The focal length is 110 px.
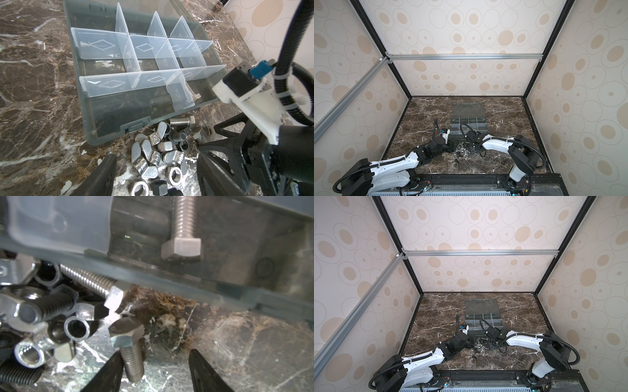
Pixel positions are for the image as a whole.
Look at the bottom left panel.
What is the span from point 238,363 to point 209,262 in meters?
0.094

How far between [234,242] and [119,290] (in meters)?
0.090

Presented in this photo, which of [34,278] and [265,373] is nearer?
[34,278]

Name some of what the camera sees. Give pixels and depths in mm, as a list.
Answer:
- silver screw (132, 359): 85 mm

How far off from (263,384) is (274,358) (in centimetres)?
2.8

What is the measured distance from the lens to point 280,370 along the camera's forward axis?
10.6cm

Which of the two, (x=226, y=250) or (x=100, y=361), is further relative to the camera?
(x=100, y=361)

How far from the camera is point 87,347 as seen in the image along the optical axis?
10.2 centimetres

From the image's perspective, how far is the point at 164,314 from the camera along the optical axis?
9.6cm

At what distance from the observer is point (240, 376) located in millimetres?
108

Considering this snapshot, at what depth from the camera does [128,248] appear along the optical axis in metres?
0.083

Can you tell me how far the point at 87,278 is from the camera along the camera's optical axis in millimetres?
74

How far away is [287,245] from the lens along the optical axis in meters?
0.083

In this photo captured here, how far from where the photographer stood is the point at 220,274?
8.8 centimetres

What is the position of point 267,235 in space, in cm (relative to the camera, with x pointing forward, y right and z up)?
(8.2, 8.2, 4.0)

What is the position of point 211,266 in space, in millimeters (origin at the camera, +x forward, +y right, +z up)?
(87, 43, 20)

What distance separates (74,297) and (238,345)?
0.144m
